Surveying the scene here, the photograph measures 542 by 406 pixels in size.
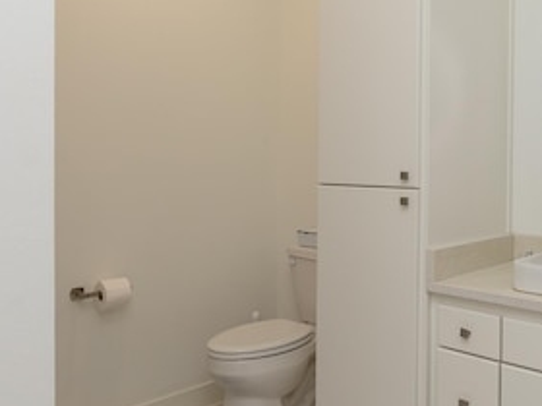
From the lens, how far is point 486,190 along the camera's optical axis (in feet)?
5.98

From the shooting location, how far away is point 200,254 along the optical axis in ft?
9.13

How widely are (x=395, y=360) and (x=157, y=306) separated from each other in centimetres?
132

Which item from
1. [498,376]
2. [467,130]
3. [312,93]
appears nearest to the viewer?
[498,376]

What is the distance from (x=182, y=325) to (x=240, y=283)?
359 millimetres

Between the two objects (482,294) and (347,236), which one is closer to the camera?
(482,294)

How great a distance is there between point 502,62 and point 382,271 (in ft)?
3.08

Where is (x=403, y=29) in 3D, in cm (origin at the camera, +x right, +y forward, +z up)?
(44, 164, 58)

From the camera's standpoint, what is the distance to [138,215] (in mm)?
2598

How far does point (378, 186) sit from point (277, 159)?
1.32 meters

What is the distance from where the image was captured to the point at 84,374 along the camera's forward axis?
2.51 meters

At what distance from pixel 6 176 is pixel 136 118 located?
1.56m

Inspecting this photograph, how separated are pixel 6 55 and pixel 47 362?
558 millimetres

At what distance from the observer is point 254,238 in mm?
2979

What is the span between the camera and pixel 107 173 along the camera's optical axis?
98.8 inches

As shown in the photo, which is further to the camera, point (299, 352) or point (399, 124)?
point (299, 352)

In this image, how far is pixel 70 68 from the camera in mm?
2391

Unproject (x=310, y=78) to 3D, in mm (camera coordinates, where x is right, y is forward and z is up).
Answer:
(233, 2804, 679)

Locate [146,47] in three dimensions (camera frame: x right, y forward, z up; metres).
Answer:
(-0.53, 2.56, 0.72)

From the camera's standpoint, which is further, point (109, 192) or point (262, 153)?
point (262, 153)

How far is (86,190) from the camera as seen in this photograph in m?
2.46

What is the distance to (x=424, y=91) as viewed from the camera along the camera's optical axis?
5.26 ft

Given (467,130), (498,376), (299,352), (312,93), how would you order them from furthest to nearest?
1. (312,93)
2. (299,352)
3. (467,130)
4. (498,376)
